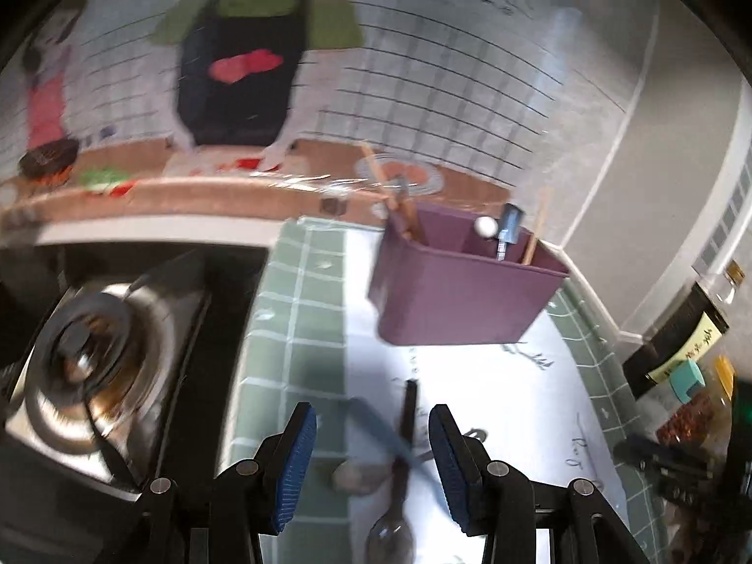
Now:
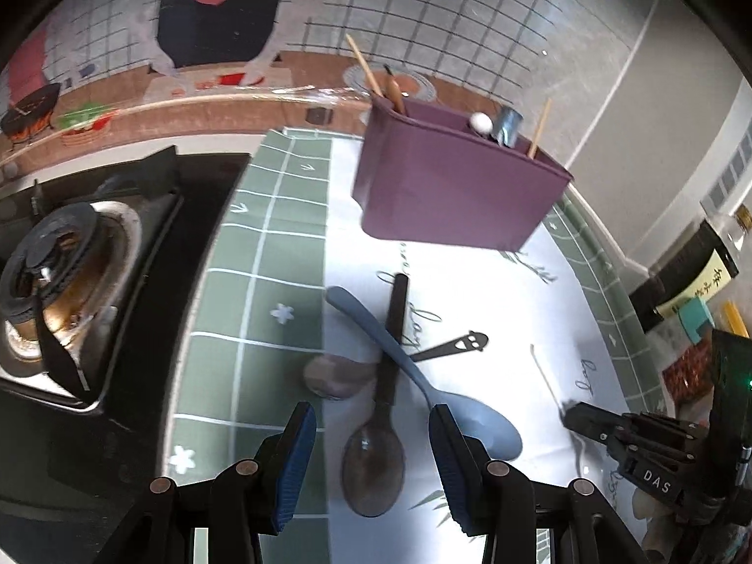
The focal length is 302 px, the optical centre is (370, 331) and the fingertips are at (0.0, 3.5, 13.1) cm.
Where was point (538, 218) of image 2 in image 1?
[536, 312]
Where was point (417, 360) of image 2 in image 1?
[425, 459]
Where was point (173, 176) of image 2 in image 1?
[200, 276]
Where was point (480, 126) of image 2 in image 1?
[484, 230]
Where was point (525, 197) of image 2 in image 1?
[524, 298]
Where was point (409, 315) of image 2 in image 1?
[418, 419]
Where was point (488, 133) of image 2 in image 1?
[492, 235]
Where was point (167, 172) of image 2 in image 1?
[196, 273]
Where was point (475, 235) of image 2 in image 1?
[478, 334]
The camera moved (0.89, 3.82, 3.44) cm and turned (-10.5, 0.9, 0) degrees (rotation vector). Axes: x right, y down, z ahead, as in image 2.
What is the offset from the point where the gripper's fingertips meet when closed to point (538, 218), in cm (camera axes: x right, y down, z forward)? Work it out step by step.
Match in image 1: (536, 312)
Lens distortion: too large to triangulate
Depth by eye: about 24.9 cm
Right of the camera: about 16.6 cm
Down from the camera: about -11.0 cm
From the fingertips = (right, down, depth) - fingertips = (16.6, -11.0, 24.9) - (0.0, 3.5, 13.1) = (16.6, -14.5, 11.8) cm
Would the fingertips close on that exact spot? no
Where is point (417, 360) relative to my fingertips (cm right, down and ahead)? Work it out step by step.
Match in image 1: (425, 459)
Lens distortion: too large to triangulate
Depth by eye: about 19.2 cm
Right of the camera = (x - centre x) * depth / focal length = (417 - 370) * 19.2 / 302 = 3.0 cm
Down from the camera = (y - centre y) * depth / focal length = (360 - 331) * 19.2 / 302 = 1.8 cm
From the fingertips = (right, down, depth) - fingertips = (3.0, 1.8, 19.2) - (0.0, 3.5, 13.1) = (3.0, -1.7, 6.1) cm
Would the fingertips close on that exact spot? no
